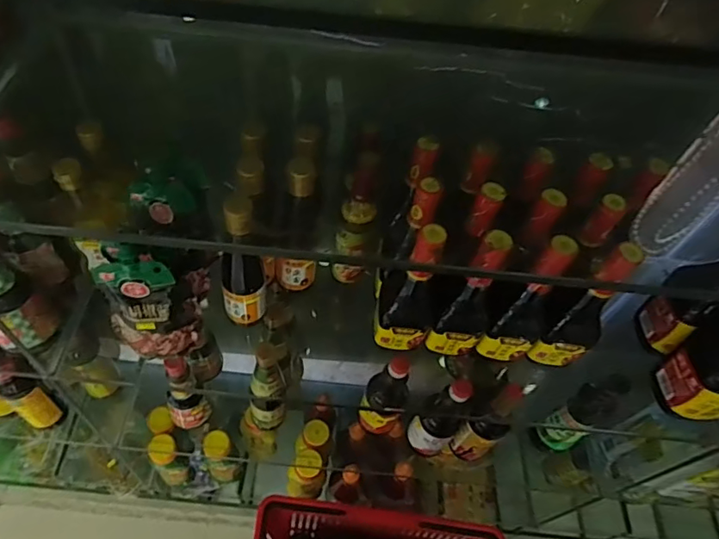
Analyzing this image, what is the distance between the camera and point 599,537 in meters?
1.455

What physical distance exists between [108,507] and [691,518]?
1.622 meters

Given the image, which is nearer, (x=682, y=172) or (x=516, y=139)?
(x=516, y=139)

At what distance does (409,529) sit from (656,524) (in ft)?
2.867

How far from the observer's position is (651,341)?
76.1 cm

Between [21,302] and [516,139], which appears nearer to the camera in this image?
[21,302]

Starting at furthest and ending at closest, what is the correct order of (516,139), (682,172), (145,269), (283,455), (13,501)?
(13,501) > (283,455) > (682,172) > (516,139) > (145,269)

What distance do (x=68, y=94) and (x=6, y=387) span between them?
46.5 cm

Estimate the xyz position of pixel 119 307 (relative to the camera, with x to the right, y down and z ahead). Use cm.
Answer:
(-28.1, 4.5, 58.3)

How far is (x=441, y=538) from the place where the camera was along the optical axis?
1099 mm

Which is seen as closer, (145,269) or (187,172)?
(145,269)

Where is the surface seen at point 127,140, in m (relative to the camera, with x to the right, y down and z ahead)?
(-0.340, -0.188, 0.730)

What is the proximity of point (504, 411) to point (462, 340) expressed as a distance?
0.742 ft

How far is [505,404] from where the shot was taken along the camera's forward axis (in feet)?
2.744

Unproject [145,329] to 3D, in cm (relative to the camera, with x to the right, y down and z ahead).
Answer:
(-25.8, 7.2, 60.5)

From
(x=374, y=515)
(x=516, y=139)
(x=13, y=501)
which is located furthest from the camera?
(x=13, y=501)

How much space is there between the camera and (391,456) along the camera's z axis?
114.8 centimetres

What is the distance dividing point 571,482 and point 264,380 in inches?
34.55

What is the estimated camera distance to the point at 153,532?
58.47 inches

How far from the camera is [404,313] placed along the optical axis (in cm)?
65.2

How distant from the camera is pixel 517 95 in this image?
67.0 cm

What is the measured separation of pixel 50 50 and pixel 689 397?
857 mm

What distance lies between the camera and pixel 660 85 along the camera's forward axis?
633 mm
